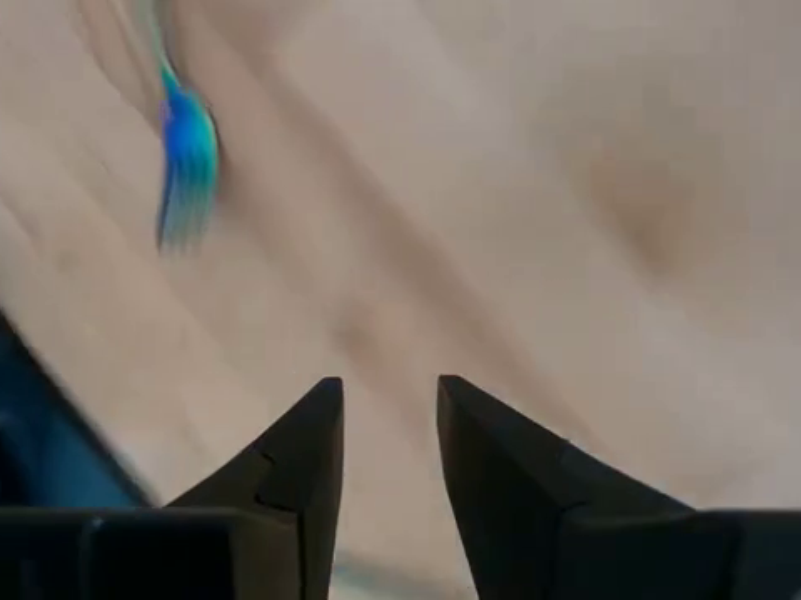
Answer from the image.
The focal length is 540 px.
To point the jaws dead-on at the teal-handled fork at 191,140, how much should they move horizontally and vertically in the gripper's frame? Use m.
Correction is 0.064 m left and 0.043 m up.

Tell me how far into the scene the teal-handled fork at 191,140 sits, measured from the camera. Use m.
Roughly 0.187 m.

